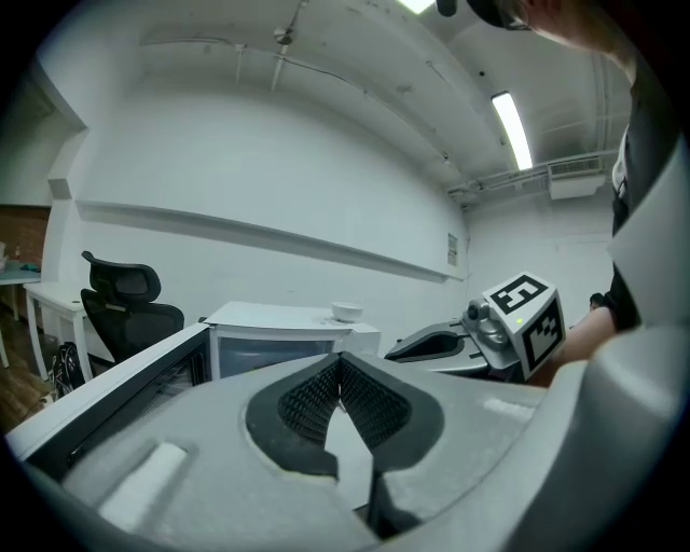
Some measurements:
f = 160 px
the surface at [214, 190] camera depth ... 101.2 cm
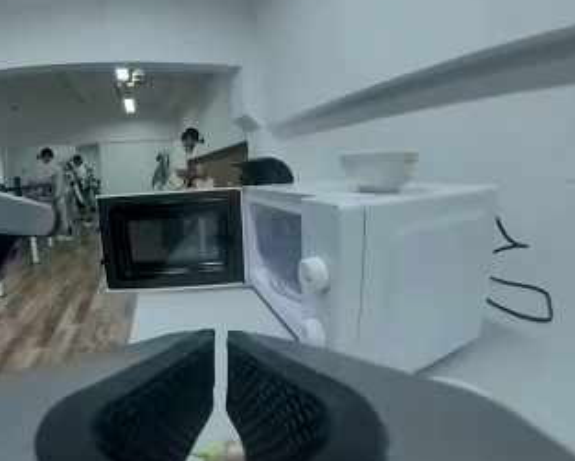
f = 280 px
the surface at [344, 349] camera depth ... 30.4 cm
